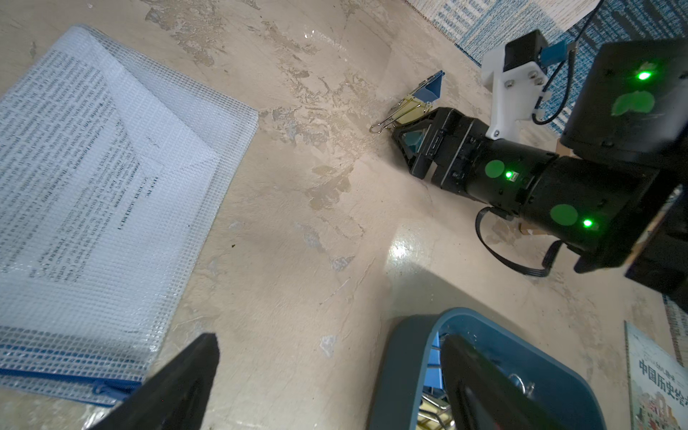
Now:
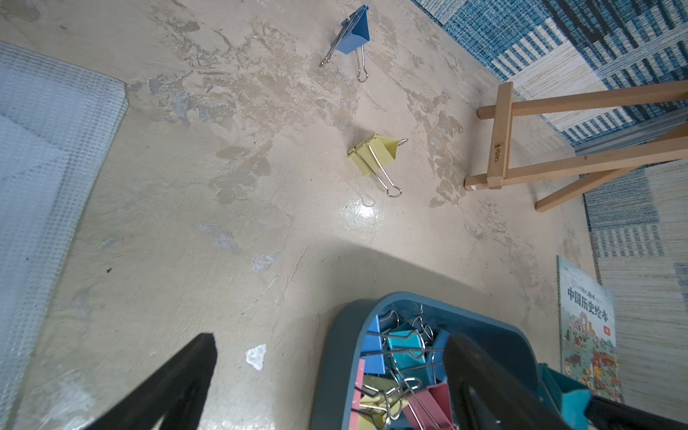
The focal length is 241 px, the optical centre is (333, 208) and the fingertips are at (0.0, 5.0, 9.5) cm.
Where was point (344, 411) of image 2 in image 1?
[412, 412]
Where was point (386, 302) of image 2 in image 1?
[449, 316]
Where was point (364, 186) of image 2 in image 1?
[425, 214]
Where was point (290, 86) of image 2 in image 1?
[370, 123]
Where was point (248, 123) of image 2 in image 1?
[337, 149]
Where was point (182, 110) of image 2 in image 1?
[292, 134]
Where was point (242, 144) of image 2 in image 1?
[331, 165]
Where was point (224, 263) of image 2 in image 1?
[311, 258]
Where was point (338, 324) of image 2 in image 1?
[399, 333]
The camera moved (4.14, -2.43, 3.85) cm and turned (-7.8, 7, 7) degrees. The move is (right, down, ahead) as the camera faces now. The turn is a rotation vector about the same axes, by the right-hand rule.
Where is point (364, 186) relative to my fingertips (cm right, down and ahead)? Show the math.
In image 1: (425, 214)
Lens distortion: small
Without the rotation = (425, 214) rotated by (7.8, -7, -7) degrees = (391, 172)
Disparity in x = 391 - 364 = 27 px
Pixels from centre = 391 - 333 = 58 px
Depth = (focal length * move right - pixels from centre * move ahead) / disparity = (241 * 4.14 - 58 * 3.85) / 27 = (997.74 - 223.3) / 27 = 774.44 / 27 = 28.7 cm
Right of the camera: about 3.7 cm
Down from the camera: about -2.4 cm
Offset = (right, down, depth) - fingertips = (3.7, -2.4, 28.7) - (0.0, 5.0, 9.5) = (3.7, -7.4, 19.2) cm
Between the fingers? no
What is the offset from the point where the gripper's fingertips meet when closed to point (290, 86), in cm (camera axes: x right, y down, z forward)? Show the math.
In image 1: (370, 123)
Lens distortion: small
Without the rotation = (370, 123) rotated by (7.8, -7, -7) degrees = (328, 83)
Disparity in x = 328 - 290 = 38 px
Pixels from centre = 328 - 333 = -5 px
Depth = (focal length * move right - pixels from centre * move ahead) / disparity = (241 * 4.14 - (-5) * 3.85) / 38 = (997.74 - (-19.25)) / 38 = 1016.99 / 38 = 26.8 cm
Right of the camera: about -4.7 cm
Down from the camera: about -12.7 cm
Offset = (right, down, depth) - fingertips = (-4.7, -12.7, 26.8) - (0.0, 5.0, 9.5) = (-4.7, -17.7, 17.3) cm
Between the fingers? no
